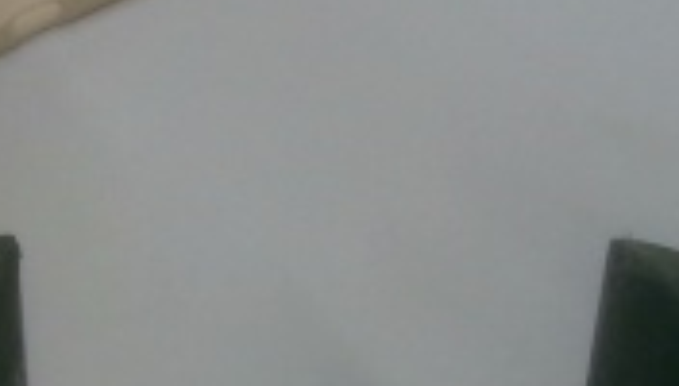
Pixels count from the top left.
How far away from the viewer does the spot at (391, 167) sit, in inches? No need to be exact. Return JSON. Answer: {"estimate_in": 9}
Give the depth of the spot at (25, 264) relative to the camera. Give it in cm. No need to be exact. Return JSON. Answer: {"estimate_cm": 22}
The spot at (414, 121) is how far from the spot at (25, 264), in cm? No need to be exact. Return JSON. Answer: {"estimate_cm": 12}
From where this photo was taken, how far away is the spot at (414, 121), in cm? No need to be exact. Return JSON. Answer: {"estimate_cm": 25}
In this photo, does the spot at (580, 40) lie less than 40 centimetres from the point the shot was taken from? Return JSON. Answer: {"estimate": true}
